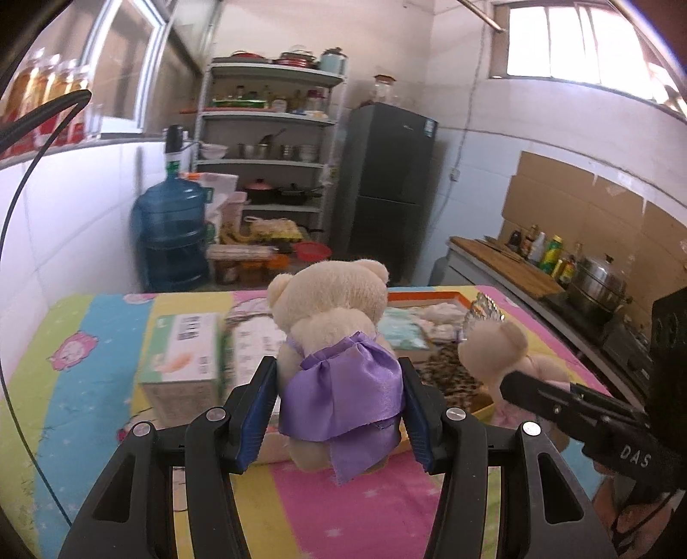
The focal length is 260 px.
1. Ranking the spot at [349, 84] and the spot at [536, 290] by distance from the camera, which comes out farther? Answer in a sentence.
Comparing how far the spot at [349, 84] and the spot at [536, 290] are from the camera, the farther is the spot at [349, 84].
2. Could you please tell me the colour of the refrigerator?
Dark grey
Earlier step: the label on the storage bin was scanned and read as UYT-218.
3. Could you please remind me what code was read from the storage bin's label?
UYT-218
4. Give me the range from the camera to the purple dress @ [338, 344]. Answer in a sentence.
Along the camera's viewing axis, the purple dress @ [338, 344] is 9.6cm out.
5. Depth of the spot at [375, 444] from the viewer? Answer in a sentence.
The spot at [375, 444] appears at a camera distance of 8.0cm.
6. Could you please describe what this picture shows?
A robot gripper's black jaws are around a teddy bear above a colourful striped table, in a kitchen with shelves, a refrigerator and a stove.
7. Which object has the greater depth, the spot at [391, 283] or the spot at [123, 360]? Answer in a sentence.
Comparing the spot at [391, 283] with the spot at [123, 360], the object at greater depth is the spot at [391, 283].
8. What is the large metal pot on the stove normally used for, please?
Cooking food
